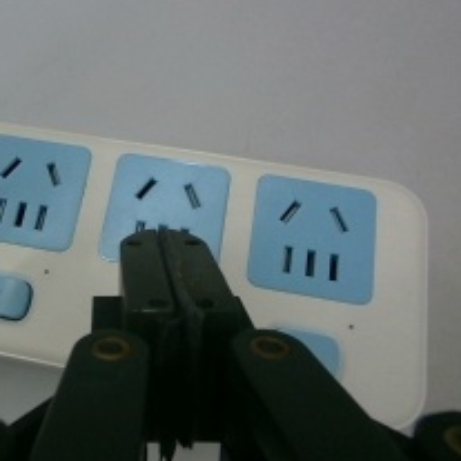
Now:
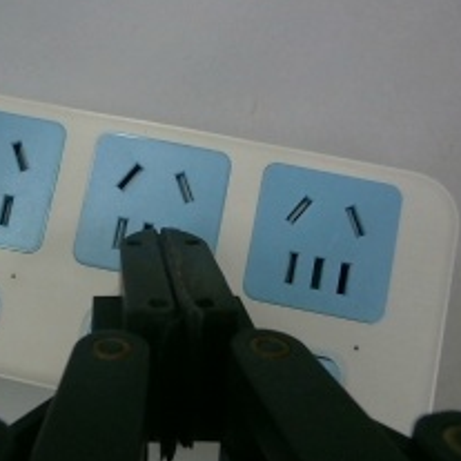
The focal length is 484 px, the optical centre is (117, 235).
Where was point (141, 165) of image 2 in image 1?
[155, 179]
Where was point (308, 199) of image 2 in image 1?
[297, 203]
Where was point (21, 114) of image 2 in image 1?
[54, 142]
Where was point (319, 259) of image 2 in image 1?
[311, 251]
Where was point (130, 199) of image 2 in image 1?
[146, 206]
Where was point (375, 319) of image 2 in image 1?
[365, 301]
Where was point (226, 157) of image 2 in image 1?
[225, 171]
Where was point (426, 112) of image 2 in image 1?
[394, 146]
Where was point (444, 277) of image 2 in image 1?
[421, 265]
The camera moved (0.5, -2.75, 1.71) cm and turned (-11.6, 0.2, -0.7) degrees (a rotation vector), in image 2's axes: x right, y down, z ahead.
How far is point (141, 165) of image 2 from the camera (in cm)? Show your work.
Match in image 1: (155, 179)
Lens distortion: small
With the camera's turn undone = (155, 179) rotated by (11.6, -0.2, 0.7) degrees = (156, 76)
Parallax in y = 76 - 165 = -89 px
Pixels from centre = 76 - 235 = -159 px
Depth = (focal length * move down - pixels from centre * move ahead) / parallax = (484 * (-2.75) - (-159) * 1.71) / (-89) = (-1331 - (-271.89)) / (-89) = -1059.11 / (-89) = 11.9 cm
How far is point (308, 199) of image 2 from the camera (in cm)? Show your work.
Match in image 1: (297, 203)
Lens distortion: small
With the camera's turn undone = (297, 203) rotated by (11.6, -0.2, 0.7) degrees = (302, 104)
Parallax in y = 104 - 199 = -95 px
Pixels from centre = 104 - 235 = -131 px
Depth = (focal length * move down - pixels from centre * move ahead) / parallax = (484 * (-2.75) - (-131) * 1.71) / (-95) = (-1331 - (-224.01)) / (-95) = -1106.99 / (-95) = 11.7 cm
